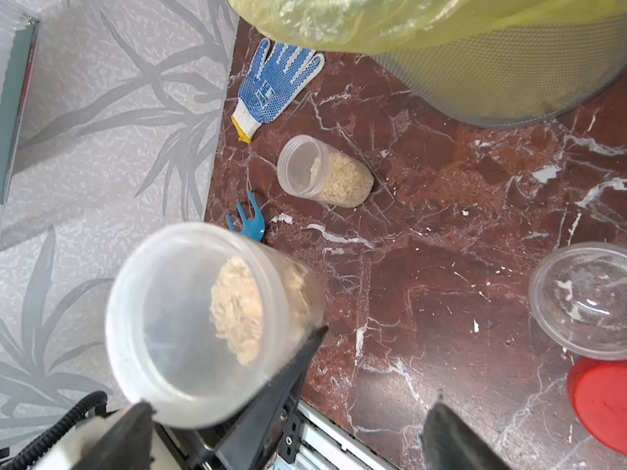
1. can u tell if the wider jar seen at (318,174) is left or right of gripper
right
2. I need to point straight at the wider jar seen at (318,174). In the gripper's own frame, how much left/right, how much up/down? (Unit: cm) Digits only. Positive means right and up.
(3.2, -3.1)
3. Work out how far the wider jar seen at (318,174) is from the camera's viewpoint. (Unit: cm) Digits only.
36.5
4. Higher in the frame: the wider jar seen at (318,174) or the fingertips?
the wider jar seen at (318,174)
